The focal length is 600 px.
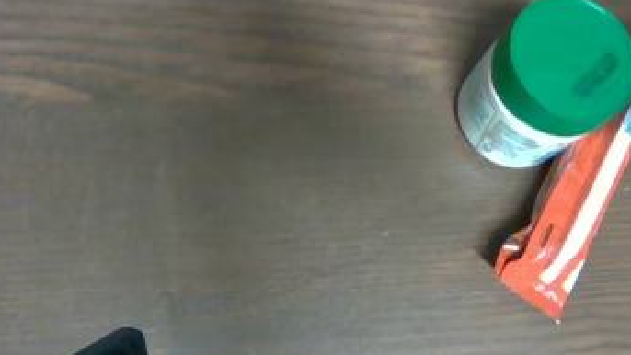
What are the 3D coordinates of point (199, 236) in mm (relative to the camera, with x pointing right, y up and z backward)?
(-57, -29, -312)

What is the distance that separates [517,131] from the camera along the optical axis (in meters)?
0.283

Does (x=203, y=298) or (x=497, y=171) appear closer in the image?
(x=203, y=298)

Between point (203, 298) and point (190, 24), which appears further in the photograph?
point (190, 24)

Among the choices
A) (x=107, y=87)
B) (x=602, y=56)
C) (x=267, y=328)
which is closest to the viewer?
(x=602, y=56)

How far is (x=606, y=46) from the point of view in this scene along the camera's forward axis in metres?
0.265

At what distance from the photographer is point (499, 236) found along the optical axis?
0.324m

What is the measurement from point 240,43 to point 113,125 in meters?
0.080

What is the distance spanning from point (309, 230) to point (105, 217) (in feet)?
0.330

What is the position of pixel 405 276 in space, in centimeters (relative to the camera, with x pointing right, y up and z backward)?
(4.8, -5.2, -31.5)

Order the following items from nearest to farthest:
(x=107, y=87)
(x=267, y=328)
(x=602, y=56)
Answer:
(x=602, y=56)
(x=267, y=328)
(x=107, y=87)

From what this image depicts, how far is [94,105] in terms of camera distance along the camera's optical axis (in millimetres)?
324

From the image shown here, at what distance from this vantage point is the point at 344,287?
31.1 centimetres

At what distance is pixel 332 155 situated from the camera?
1.077ft

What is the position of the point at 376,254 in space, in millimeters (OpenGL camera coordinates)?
(33, -41, -316)

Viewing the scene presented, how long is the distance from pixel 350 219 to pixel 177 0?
15.6cm

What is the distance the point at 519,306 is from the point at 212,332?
16.0 cm

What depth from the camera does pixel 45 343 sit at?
29.5 cm

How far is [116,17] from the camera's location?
1.108ft

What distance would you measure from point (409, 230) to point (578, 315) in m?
0.105

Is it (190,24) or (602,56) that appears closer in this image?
(602,56)

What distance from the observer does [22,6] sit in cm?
33.5

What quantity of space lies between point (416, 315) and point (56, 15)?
249mm
